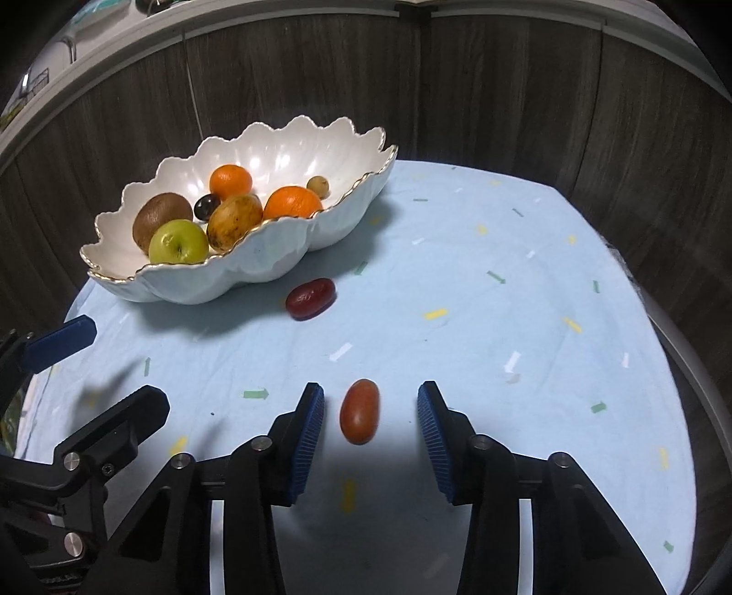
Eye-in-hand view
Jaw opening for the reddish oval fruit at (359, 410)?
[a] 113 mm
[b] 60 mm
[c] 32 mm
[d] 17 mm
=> d
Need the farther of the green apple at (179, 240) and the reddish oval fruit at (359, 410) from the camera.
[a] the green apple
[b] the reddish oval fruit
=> a
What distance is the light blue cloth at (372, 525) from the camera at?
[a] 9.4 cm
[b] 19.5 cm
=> a
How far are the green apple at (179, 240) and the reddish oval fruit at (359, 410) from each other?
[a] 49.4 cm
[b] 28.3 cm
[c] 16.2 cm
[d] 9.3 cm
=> c
